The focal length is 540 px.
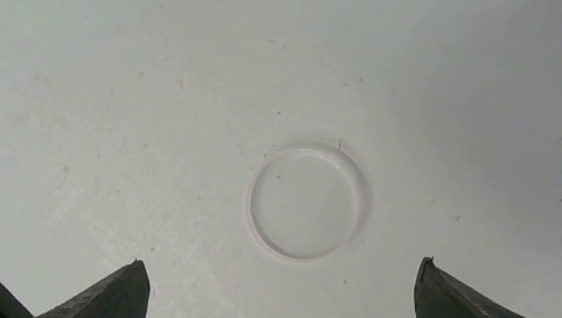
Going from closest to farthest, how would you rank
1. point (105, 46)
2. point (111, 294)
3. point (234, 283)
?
point (111, 294) < point (234, 283) < point (105, 46)

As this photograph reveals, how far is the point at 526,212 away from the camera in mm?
283

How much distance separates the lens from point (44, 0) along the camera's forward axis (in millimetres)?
343

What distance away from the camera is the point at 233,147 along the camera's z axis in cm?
31.5

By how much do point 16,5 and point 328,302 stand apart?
265 mm

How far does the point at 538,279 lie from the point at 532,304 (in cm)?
1.4

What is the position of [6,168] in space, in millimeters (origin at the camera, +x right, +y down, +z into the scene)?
(-174, 7, 343)

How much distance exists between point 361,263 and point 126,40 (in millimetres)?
192

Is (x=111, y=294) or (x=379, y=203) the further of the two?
(x=379, y=203)

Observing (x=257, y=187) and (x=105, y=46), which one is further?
(x=105, y=46)

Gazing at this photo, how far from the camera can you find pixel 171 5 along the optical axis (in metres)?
0.326

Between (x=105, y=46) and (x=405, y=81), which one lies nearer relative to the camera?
(x=405, y=81)

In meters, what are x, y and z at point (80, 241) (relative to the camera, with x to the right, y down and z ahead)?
(-0.125, 0.051, 0.331)

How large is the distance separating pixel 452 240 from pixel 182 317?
0.537 ft

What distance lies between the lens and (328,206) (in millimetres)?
303

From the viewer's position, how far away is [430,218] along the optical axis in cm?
29.2

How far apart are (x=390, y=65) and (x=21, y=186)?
23.8cm

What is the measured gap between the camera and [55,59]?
340mm

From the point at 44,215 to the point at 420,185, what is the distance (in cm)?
23.0

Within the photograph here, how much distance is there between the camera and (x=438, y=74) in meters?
0.295

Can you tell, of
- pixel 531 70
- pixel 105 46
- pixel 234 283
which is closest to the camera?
pixel 531 70

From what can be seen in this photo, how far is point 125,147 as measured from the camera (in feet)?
1.076

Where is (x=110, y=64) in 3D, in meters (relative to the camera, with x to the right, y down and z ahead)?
(-0.103, -0.056, 0.332)
